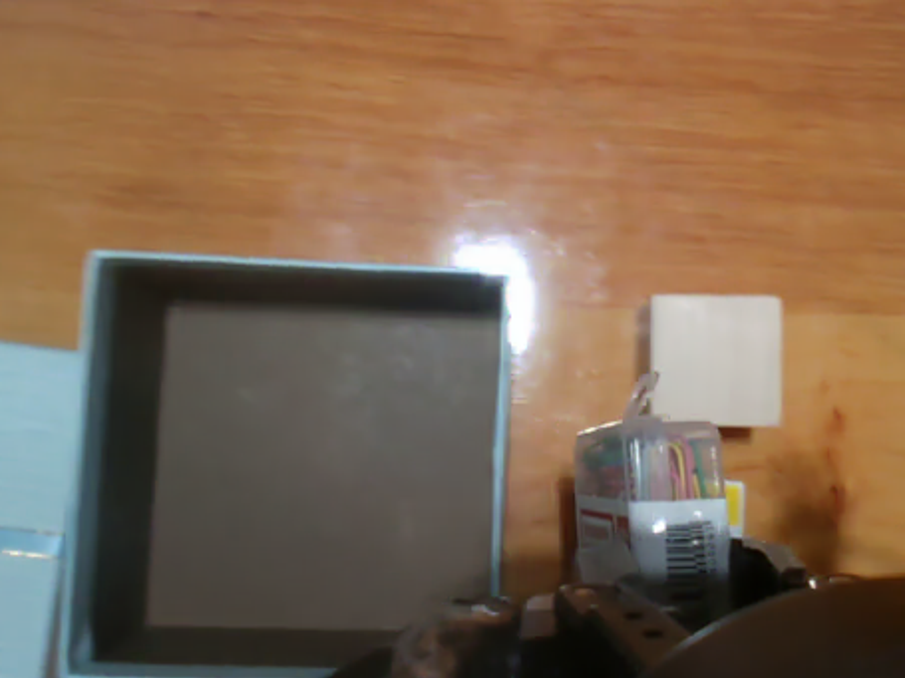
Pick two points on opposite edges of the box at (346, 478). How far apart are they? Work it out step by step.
Real span ≈ 15.9 cm
Endpoints: (79, 465), (500, 486)
Span in pixels = √((500 − 79)² + (486 − 465)²) = 422 px
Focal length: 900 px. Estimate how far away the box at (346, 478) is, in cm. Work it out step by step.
Depth = focal length × real span ÷ span in pixels = 900 × 15.9 ÷ 422 = 33.9 cm
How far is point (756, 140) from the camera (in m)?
0.394
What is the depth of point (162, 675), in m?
0.306
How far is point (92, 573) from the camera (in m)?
0.320
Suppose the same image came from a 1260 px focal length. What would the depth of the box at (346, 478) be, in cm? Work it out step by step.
Depth = focal length × real span ÷ span in pixels = 1260 × 15.9 ÷ 422 = 47.5 cm
